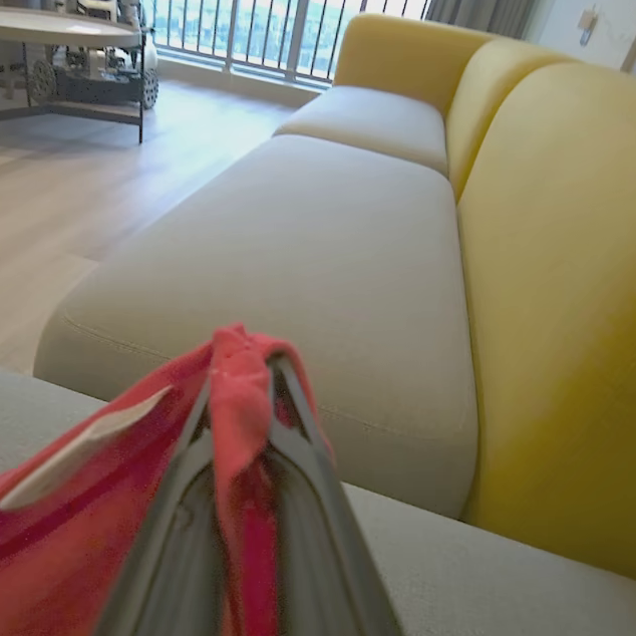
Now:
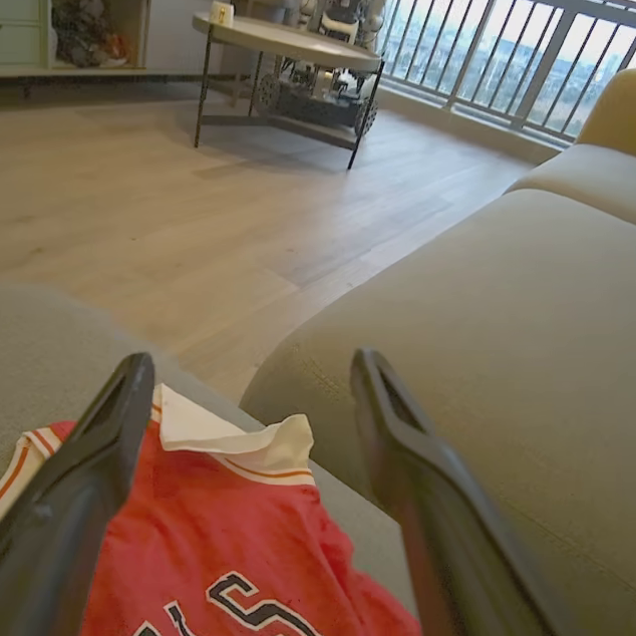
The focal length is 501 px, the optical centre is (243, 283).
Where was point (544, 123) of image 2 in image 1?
[311, 72]
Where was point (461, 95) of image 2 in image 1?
[236, 56]
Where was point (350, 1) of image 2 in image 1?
out of view
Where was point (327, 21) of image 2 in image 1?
[84, 0]
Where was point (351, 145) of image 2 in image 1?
[137, 120]
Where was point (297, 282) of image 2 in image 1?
[100, 258]
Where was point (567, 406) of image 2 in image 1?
[282, 298]
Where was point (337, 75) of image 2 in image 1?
[111, 52]
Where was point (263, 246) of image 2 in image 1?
[62, 232]
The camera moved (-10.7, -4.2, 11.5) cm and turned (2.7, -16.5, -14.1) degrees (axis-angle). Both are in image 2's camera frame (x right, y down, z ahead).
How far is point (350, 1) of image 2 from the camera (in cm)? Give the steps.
Same point in image 1: out of view, so can't triangulate
Estimated depth ≈ 229.3 cm
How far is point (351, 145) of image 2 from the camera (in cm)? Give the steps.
Same point in image 1: (137, 120)
Lens distortion: small
With the camera's turn undone = (137, 120) rotated by (-2.7, 16.5, 14.1) degrees = (321, 144)
Shift in x = 321 − 351 = -30 px
Pixels from centre = 321 − 243 = 78 px
Depth = (focal length × move right − pixels from centre × move ahead) / shift = (501 × (-10.7) − 78 × 11.5) / (-30) = (-5360.7 − 897) / (-30) = -6257.7 / (-30) = 208.6 cm
